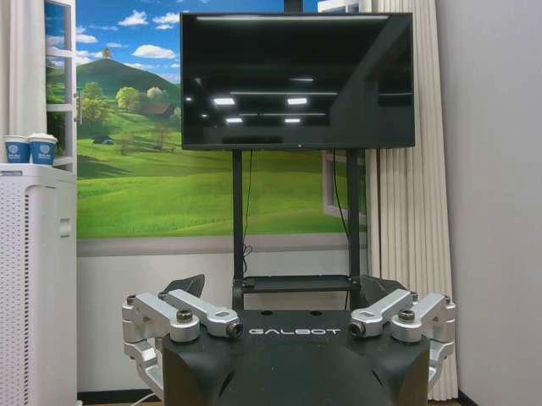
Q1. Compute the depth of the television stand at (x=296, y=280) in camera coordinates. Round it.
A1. 1.5 m.

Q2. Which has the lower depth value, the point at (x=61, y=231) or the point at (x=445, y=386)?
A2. I'd say the point at (x=61, y=231).

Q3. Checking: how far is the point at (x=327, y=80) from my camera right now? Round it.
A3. I'd say 1.4 m.

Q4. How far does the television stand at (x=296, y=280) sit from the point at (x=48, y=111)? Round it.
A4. approx 1.4 m

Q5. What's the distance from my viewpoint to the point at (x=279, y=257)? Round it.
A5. 1.6 m from the camera.

